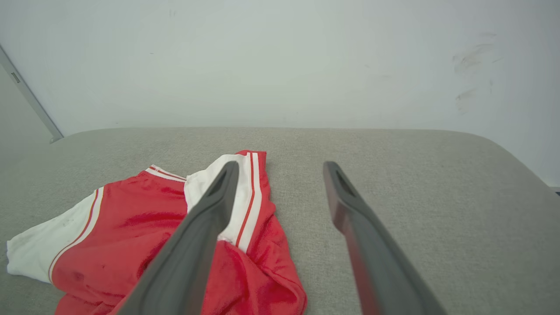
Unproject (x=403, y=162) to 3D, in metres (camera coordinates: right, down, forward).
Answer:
(0.208, 0.013, 0.353)

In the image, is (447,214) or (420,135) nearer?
(447,214)

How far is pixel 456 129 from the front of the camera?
582mm

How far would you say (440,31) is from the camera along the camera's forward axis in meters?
0.468

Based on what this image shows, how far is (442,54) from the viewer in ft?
1.612

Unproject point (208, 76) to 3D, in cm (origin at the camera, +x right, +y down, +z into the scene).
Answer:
(-20.2, -22.6, 61.7)

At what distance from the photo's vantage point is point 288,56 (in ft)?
1.815

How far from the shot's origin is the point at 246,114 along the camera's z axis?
666mm

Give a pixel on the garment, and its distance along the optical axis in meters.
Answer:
(144, 236), 0.210 meters

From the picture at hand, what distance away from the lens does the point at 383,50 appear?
0.510 m

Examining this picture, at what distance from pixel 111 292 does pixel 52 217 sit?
232 mm

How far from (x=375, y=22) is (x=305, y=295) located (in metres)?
0.557

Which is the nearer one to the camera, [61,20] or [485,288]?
[485,288]

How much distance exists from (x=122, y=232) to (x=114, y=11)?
0.619 m

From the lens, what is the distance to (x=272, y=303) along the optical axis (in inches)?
7.27

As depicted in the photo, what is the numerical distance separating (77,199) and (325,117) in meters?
0.582

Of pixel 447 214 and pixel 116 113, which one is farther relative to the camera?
pixel 116 113

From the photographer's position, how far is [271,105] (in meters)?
0.635
